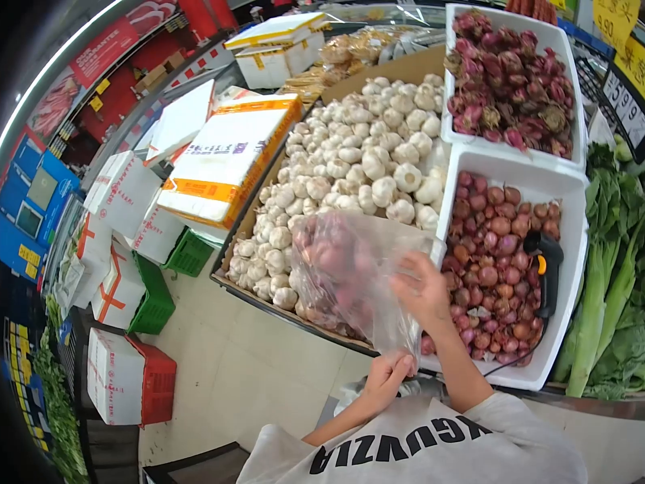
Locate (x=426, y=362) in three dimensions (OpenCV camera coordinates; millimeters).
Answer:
(180, 217, 380)

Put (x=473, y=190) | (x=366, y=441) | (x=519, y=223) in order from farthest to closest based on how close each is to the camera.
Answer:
1. (x=473, y=190)
2. (x=519, y=223)
3. (x=366, y=441)

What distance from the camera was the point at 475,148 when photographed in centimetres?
34.6

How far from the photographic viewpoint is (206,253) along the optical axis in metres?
1.832

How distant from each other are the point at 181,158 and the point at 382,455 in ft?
3.637

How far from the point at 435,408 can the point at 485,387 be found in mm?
93

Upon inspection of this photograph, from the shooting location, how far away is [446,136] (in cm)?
37.7

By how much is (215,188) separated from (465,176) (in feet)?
2.267

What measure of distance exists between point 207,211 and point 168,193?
0.299 meters

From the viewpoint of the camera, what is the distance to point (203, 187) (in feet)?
2.430

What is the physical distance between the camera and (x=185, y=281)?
1.880 m

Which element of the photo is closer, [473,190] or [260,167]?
[473,190]

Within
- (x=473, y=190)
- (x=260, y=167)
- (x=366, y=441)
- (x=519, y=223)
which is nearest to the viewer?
(x=366, y=441)

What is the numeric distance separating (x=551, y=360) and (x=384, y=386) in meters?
0.314

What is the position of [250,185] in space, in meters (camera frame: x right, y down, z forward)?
(-0.227, -0.174, 0.743)

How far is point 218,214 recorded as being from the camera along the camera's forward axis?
2.182 feet

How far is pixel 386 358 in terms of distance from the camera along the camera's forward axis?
286mm

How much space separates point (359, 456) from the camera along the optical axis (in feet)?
0.643

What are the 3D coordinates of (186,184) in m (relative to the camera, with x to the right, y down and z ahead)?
(-0.501, -0.204, 0.790)

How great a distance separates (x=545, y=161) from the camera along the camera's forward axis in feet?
0.922

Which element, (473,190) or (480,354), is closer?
(480,354)

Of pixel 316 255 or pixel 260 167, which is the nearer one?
pixel 316 255

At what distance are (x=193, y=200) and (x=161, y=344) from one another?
1.864 m
